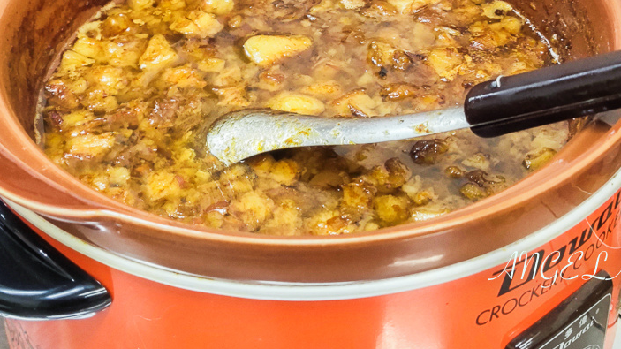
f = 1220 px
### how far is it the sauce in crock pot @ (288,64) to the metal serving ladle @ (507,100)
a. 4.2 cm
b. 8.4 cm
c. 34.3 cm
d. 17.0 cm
d

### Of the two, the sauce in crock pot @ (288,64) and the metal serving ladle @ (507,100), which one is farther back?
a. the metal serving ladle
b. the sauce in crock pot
b

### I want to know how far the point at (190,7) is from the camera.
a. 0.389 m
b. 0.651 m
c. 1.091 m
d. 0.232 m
b

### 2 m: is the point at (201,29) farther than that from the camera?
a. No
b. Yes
a

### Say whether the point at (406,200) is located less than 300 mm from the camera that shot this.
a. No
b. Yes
a

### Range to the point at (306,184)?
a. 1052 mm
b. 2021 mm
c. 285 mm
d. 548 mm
d

